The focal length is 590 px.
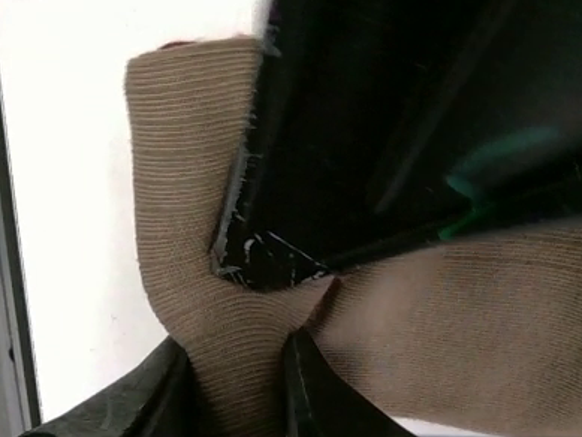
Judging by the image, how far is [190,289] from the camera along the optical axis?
4.64 inches

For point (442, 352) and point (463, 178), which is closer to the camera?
point (463, 178)

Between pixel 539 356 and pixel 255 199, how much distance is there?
86 mm

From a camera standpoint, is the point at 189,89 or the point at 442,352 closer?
the point at 189,89

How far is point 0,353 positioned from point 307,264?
0.107 metres

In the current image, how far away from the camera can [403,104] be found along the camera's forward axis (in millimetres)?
85

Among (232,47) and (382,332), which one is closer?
(232,47)

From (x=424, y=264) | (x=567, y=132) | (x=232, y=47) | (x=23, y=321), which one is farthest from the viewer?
(x=23, y=321)

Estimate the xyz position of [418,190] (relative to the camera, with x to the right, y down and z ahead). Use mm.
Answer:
(20, -4, 97)

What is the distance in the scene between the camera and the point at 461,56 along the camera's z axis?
0.250ft

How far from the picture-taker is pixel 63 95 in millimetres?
142

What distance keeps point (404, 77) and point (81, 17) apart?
8.9 centimetres

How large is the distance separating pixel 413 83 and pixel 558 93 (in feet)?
0.061

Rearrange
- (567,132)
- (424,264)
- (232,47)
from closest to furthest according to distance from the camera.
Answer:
(567,132) < (232,47) < (424,264)

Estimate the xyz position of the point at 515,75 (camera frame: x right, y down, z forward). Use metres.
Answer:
(0.028, -0.018, 0.077)

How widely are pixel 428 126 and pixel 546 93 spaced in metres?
0.016

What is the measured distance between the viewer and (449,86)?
8.0 cm

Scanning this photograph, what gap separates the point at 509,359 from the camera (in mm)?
144

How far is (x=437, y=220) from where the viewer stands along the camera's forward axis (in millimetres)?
101

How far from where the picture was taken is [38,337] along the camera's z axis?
0.162m

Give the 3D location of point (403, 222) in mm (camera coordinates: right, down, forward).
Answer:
(19, 1, 103)

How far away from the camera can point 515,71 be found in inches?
3.01
